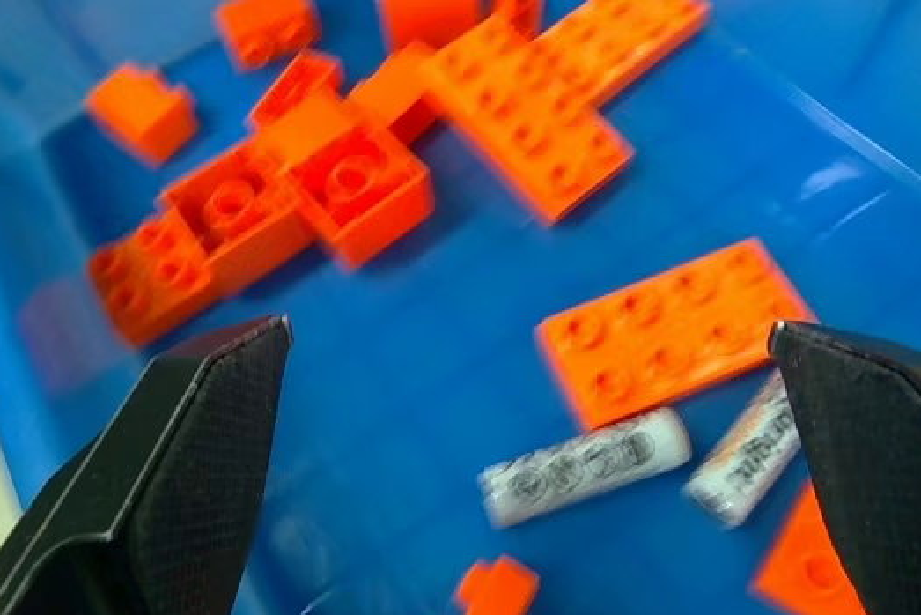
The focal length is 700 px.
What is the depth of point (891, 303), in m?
0.17
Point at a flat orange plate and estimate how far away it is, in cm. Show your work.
Position in the image: (673, 328)
Edges: (559, 380), (793, 287)
Apparent size = √((793 - 559)² + (380 - 287)²) = 252 px
Physical size ≈ 6.4 cm
Distance = focal length × physical size / apparent size = 700 × 6.4 / 252 = 17.8 cm
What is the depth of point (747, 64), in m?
0.21
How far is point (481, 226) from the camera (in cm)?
19.7
